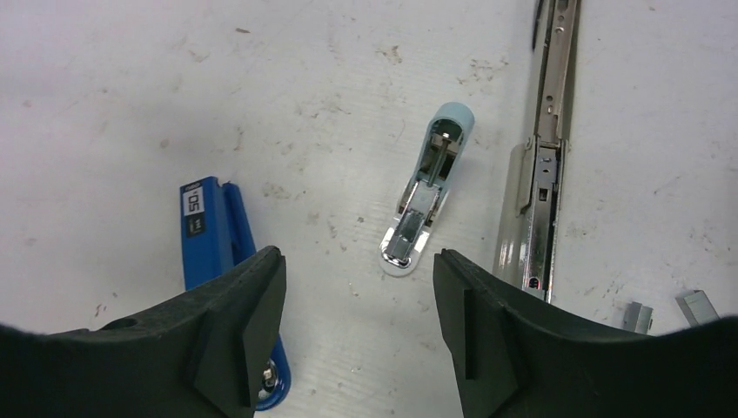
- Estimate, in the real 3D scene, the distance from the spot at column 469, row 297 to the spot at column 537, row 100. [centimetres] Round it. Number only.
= 18
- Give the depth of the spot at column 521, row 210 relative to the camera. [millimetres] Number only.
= 234
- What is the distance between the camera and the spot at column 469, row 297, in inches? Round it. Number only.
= 4
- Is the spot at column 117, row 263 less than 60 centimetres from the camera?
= Yes
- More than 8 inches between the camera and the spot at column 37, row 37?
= Yes
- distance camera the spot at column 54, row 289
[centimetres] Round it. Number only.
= 28
